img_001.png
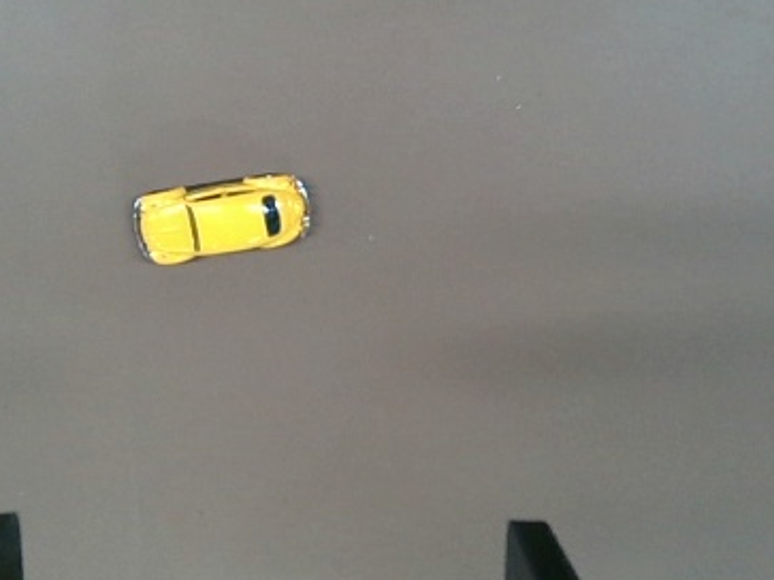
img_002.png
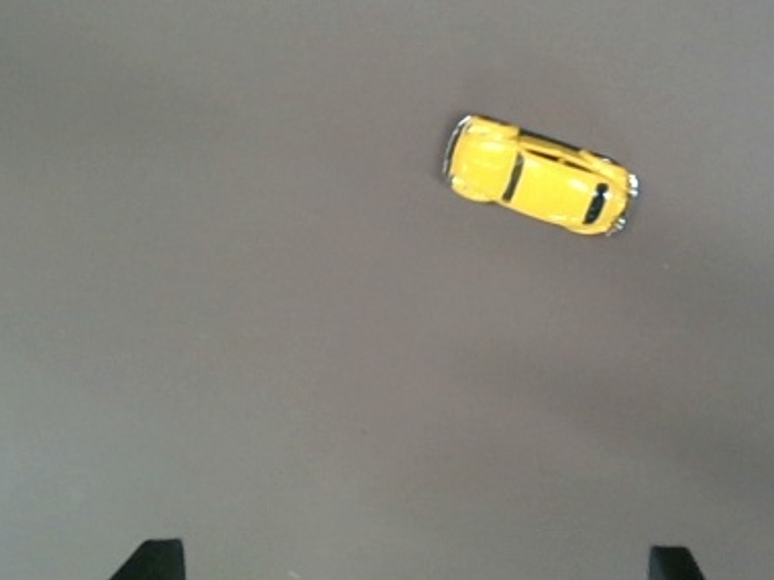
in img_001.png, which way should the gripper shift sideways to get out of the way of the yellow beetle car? Right.
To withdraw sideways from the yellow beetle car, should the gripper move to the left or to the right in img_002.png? Left.
